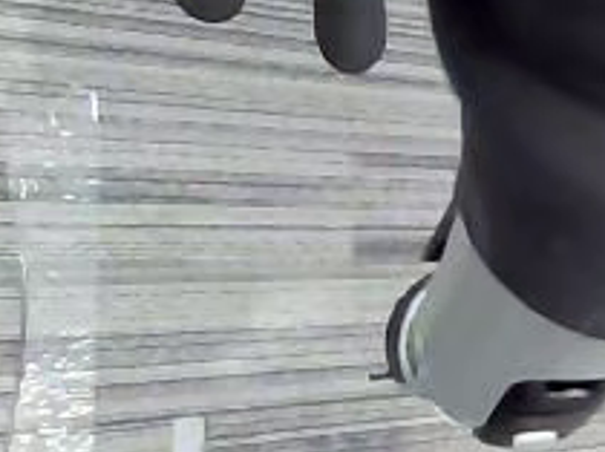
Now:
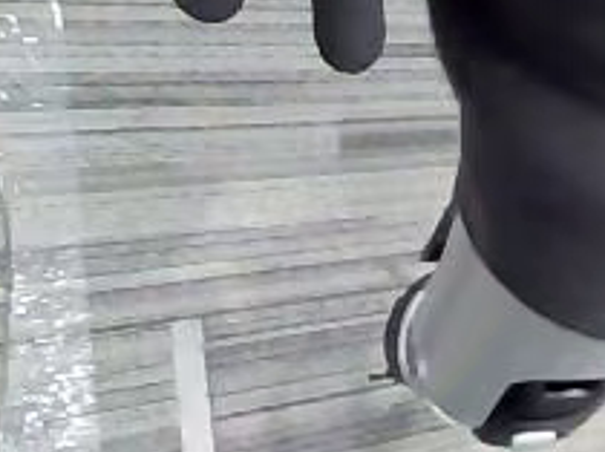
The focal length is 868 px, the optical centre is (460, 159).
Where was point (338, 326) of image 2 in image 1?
[338, 432]
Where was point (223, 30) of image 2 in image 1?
[251, 131]
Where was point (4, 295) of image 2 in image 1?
[14, 383]
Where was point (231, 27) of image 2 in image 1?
[259, 129]
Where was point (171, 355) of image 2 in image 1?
out of view
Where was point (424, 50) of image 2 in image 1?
[442, 160]
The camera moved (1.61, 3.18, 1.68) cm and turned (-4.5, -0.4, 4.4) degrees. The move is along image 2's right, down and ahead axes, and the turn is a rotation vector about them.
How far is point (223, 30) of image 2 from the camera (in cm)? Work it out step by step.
In image 1: (251, 131)
Lens distortion: small
Corrected for the turn = (251, 131) rotated by (4.5, 0.4, -4.4) degrees = (252, 79)
Disparity in y = 79 - 30 = 49 px
Pixels from centre = 79 - 159 = -80 px
Depth = (focal length × move down - pixels from centre × move ahead) / disparity = (868 × 3.18 - (-80) × 1.68) / 49 = (2760.24 - (-134.4)) / 49 = 2894.64 / 49 = 59.1 cm
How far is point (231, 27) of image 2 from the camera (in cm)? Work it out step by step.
In image 1: (259, 129)
Lens distortion: small
Corrected for the turn = (259, 129) rotated by (4.5, 0.4, -4.4) degrees = (260, 76)
Disparity in y = 76 - 27 = 49 px
Pixels from centre = 76 - 159 = -83 px
Depth = (focal length × move down - pixels from centre × move ahead) / disparity = (868 × 3.18 - (-83) × 1.68) / 49 = (2760.24 - (-139.44)) / 49 = 2899.68 / 49 = 59.2 cm
